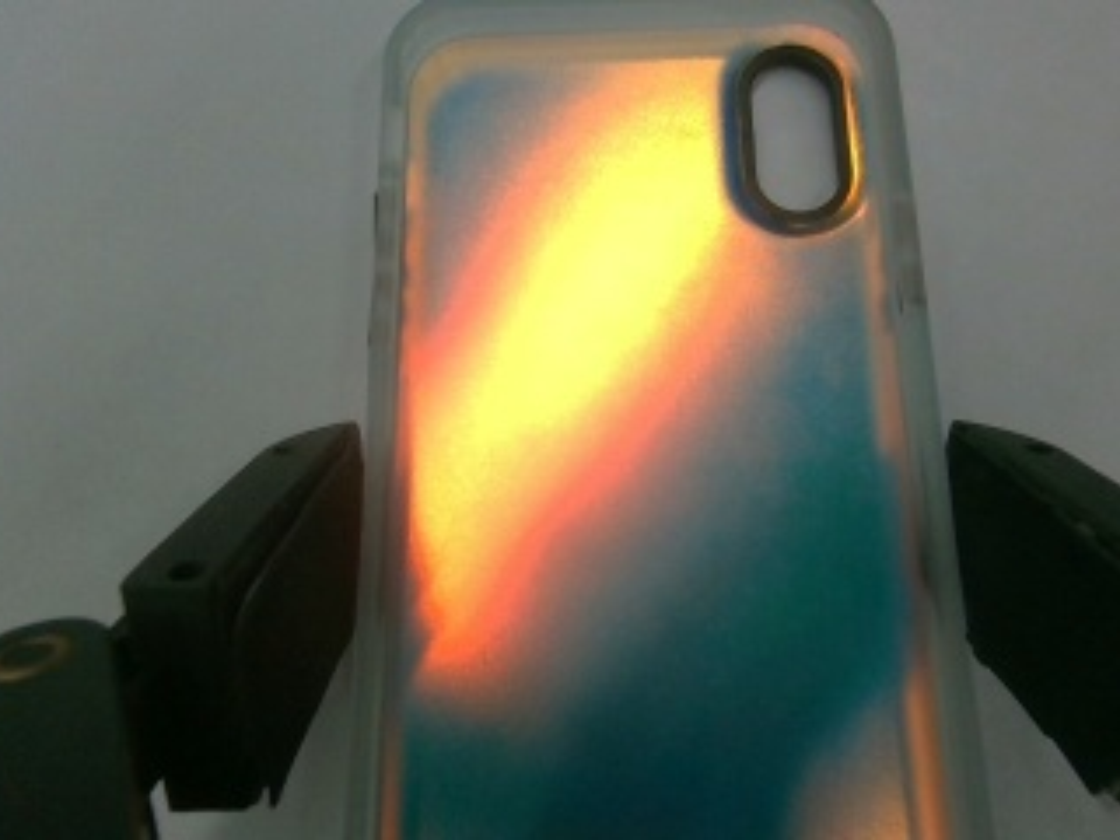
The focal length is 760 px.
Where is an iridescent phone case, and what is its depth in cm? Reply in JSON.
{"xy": [663, 656], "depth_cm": 8.5}
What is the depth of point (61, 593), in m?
0.10
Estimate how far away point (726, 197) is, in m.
0.10
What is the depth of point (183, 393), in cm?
11.0
